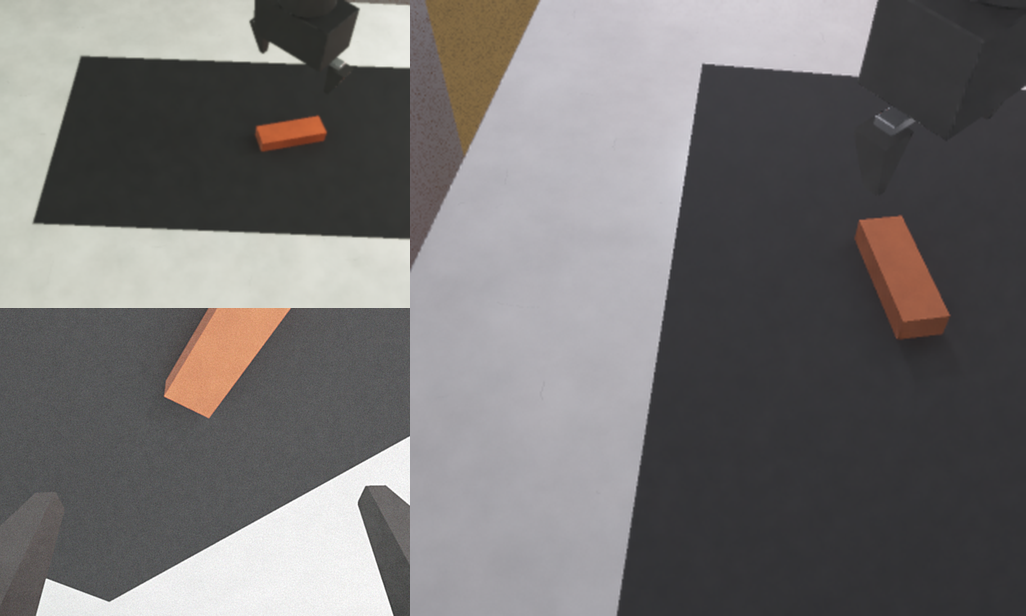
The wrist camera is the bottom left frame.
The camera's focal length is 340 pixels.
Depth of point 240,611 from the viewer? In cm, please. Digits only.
47.8
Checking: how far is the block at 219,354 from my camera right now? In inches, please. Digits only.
7.8
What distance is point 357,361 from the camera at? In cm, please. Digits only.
22.3
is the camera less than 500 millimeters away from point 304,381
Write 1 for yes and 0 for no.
1
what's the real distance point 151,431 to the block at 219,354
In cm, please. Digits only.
8.8
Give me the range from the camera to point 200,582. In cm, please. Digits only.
42.1
